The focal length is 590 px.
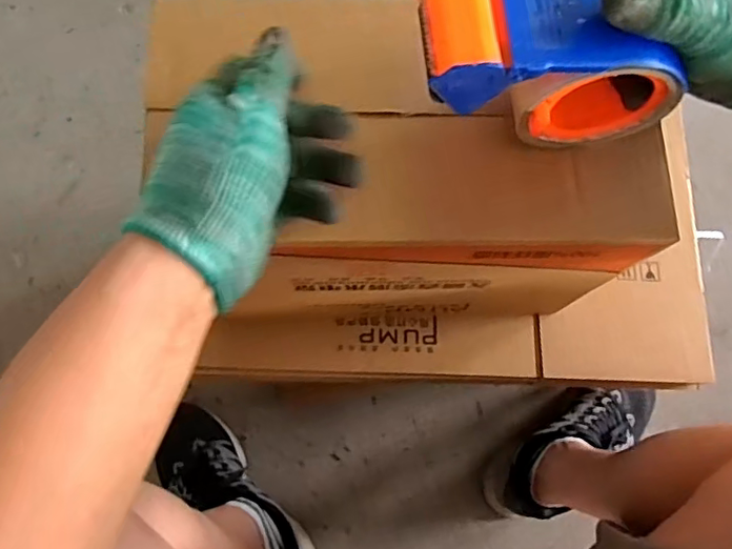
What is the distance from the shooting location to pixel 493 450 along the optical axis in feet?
2.757

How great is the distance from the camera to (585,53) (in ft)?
0.941

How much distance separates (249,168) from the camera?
26.1cm

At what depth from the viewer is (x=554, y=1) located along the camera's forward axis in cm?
29.0

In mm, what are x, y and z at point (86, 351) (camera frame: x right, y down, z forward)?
(-115, 32, 243)

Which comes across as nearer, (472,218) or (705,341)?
(472,218)

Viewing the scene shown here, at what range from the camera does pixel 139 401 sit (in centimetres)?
25.4

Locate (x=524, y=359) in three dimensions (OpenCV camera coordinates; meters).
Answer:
(0.152, 0.081, 0.564)

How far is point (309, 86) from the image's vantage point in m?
0.376

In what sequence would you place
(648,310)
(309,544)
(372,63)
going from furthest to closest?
(309,544) → (648,310) → (372,63)

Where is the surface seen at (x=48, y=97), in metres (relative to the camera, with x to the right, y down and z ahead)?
(-0.526, -0.294, 0.976)

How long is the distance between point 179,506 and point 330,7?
1.439 feet

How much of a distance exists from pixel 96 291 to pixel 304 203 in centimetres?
13.0

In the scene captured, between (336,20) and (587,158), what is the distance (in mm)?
188

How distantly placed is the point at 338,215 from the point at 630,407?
639mm

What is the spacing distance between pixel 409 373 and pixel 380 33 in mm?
306

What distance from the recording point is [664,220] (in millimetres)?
368

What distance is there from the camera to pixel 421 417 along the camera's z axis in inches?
33.41

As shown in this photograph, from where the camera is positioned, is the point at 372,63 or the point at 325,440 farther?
the point at 325,440

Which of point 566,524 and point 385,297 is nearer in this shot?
point 385,297

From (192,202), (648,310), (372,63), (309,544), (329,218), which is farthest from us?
(309,544)

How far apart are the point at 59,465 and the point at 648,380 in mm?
514

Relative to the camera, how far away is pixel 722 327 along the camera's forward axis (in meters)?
0.919
